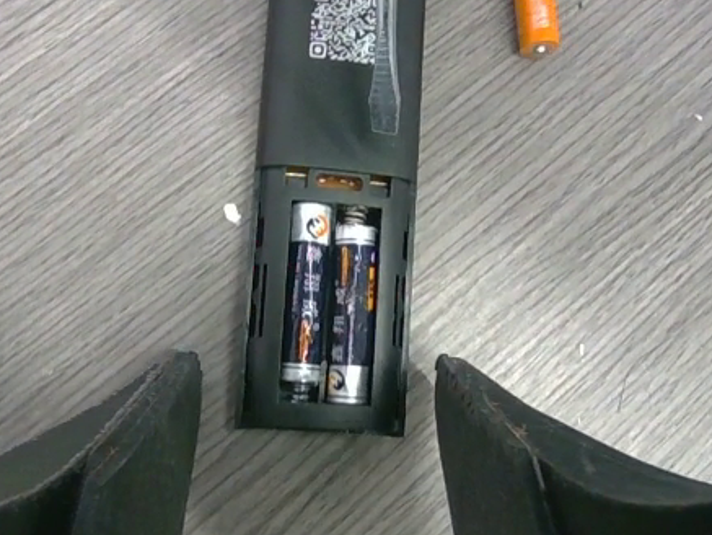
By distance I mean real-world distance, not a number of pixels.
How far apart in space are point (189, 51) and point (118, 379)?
8.5 cm

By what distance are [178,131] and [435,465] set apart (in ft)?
0.346

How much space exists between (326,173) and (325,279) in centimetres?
2.5

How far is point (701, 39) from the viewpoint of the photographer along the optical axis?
0.192 m

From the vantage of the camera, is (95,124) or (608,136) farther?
(608,136)

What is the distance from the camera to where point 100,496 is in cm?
8.0

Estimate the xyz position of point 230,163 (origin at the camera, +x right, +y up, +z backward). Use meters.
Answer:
(-0.032, 0.026, -0.162)

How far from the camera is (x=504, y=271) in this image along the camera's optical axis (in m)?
0.169

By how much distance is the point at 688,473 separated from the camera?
168 millimetres

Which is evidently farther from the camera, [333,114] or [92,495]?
[333,114]

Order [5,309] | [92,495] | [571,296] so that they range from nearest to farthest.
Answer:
[92,495] → [5,309] → [571,296]

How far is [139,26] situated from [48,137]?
0.037 meters

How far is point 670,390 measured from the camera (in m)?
0.171

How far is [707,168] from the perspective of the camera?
0.185 m

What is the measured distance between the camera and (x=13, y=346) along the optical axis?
14.5 centimetres

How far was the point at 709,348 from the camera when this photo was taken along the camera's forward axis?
175mm

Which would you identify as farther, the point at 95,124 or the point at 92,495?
the point at 95,124

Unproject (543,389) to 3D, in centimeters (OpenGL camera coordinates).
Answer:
(4.8, -3.1, -16.6)

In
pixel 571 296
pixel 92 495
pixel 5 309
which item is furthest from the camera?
pixel 571 296

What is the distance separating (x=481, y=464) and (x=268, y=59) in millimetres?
106

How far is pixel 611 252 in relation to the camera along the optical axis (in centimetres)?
17.5

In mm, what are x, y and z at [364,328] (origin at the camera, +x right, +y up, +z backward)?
(2, -14, -150)
